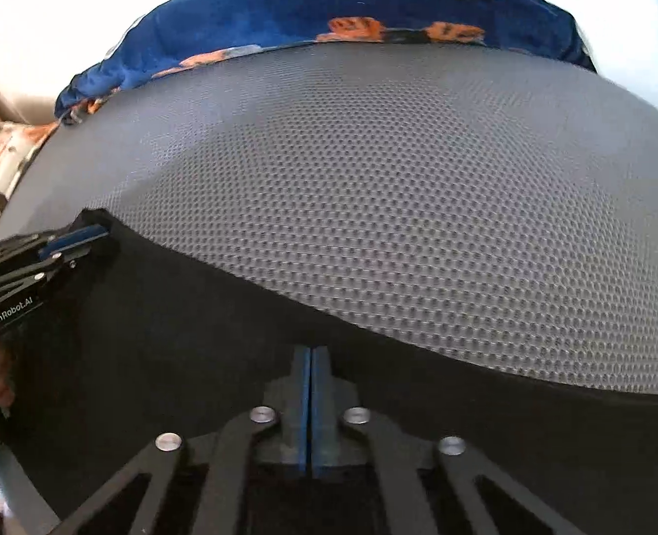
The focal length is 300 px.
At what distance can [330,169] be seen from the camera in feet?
0.57

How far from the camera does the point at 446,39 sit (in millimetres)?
221

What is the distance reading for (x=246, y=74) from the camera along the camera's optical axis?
0.26 m

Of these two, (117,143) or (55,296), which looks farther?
(117,143)

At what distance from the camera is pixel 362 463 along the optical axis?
0.06 metres

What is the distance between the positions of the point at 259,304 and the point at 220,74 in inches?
11.24

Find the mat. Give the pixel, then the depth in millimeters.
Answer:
(417, 198), 154 millimeters

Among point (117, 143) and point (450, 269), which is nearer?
point (450, 269)

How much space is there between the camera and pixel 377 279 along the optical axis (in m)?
0.14

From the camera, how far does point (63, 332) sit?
153 mm

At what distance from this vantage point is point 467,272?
5.22 inches

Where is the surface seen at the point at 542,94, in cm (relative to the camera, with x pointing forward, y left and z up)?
(18.1, -18.6, 15.0)

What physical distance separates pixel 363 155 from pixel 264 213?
69 millimetres

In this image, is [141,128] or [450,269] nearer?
[450,269]

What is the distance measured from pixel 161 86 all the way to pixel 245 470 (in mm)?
439

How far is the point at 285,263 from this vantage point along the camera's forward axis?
151mm

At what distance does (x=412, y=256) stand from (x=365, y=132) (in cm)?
9.4

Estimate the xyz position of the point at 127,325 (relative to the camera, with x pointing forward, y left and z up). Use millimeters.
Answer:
(146, 117, -33)

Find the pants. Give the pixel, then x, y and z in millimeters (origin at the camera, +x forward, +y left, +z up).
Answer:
[180, 336], at (137, 75, -35)
